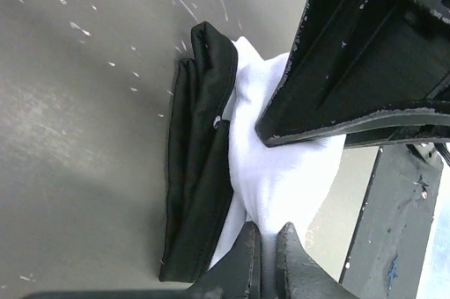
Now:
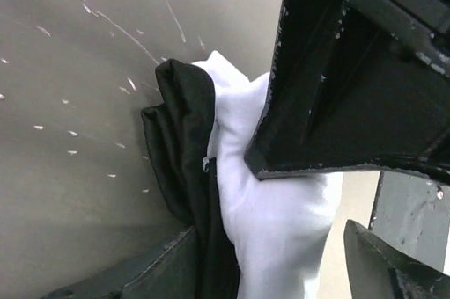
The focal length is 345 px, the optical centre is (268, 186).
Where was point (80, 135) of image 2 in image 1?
[141, 77]
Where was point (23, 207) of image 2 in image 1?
[92, 125]
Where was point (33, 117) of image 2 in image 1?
[108, 55]
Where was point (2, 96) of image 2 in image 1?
[89, 34]
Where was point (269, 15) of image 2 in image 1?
[294, 12]
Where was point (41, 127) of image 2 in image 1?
[113, 65]
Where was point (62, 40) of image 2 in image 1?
[136, 0]
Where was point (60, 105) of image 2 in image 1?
[129, 50]
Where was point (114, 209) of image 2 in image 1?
[158, 143]
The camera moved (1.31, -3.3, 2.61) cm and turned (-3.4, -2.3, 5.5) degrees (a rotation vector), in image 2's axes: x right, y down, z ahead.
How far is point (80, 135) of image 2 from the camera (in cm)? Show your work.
Match in image 1: (141, 77)
Lens distortion: small
Corrected for the turn = (141, 77) rotated by (3.4, 2.3, -5.5) degrees = (143, 68)
Parallax in y = 68 − 135 = -67 px
Pixels from centre = 68 − 186 = -118 px
Depth = (focal length × move down − pixels from centre × move ahead) ÷ parallax = (345 × (-3.3) − (-118) × 2.61) ÷ (-67) = (-1138.5 − (-307.98)) ÷ (-67) = -830.52 ÷ (-67) = 12.4 cm
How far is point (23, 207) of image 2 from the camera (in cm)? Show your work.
Match in image 1: (92, 125)
Lens distortion: small
Corrected for the turn = (92, 125) rotated by (3.4, 2.3, -5.5) degrees = (101, 122)
Parallax in y = 122 − 207 = -85 px
Pixels from centre = 122 − 186 = -64 px
Depth = (focal length × move down − pixels from centre × move ahead) ÷ parallax = (345 × (-3.3) − (-64) × 2.61) ÷ (-85) = (-1138.5 − (-167.04)) ÷ (-85) = -971.46 ÷ (-85) = 11.4 cm
